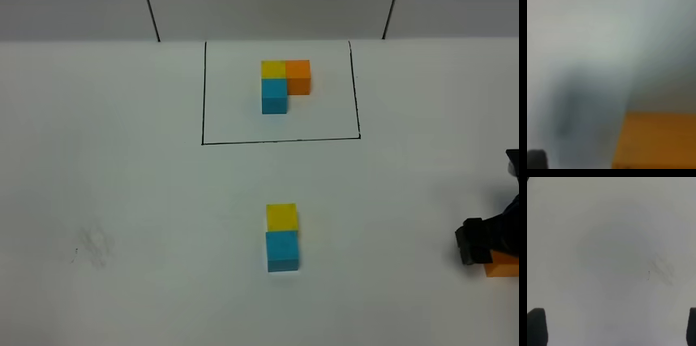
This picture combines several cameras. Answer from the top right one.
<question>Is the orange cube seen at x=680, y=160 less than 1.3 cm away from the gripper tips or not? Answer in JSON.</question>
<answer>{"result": false}</answer>
